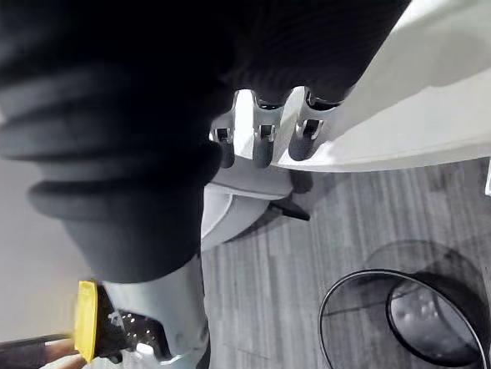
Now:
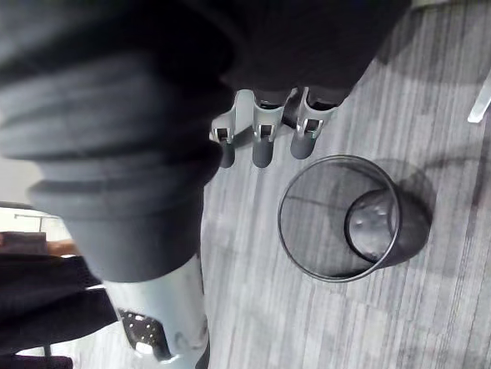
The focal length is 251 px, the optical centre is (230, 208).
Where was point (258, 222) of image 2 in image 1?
[282, 319]
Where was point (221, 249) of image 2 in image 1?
[246, 354]
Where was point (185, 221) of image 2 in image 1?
on the gripper
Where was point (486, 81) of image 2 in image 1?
[489, 153]
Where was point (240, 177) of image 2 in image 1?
[249, 268]
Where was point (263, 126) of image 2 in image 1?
on the gripper
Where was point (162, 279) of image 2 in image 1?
on the gripper
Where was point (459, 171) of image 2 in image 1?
out of view
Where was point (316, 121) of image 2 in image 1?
on the gripper
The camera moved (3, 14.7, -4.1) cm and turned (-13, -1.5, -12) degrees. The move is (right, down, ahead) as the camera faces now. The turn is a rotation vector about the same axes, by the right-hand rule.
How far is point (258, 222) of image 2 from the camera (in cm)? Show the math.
Same point in image 1: (282, 319)
Lens distortion: small
With the camera's turn undone = (282, 319) rotated by (13, 1.5, 12) degrees = (268, 265)
Disparity in y = 265 - 222 = 43 px
Pixels from centre = 265 - 208 = 57 px
Depth = (focal length * move down - pixels from centre * move ahead) / disparity = (251 * 14.7 - 57 * (-4.1)) / 43 = (3689.7 - (-233.7)) / 43 = 3923.4 / 43 = 91.2 cm
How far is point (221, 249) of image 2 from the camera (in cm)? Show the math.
Same point in image 1: (246, 354)
Lens distortion: small
With the camera's turn undone = (246, 354) rotated by (13, 1.5, 12) degrees = (229, 287)
Disparity in y = 287 - 249 = 38 px
Pixels from centre = 287 - 208 = 79 px
Depth = (focal length * move down - pixels from centre * move ahead) / disparity = (251 * 14.7 - 79 * (-4.1)) / 38 = (3689.7 - (-323.9)) / 38 = 4013.6 / 38 = 105.6 cm
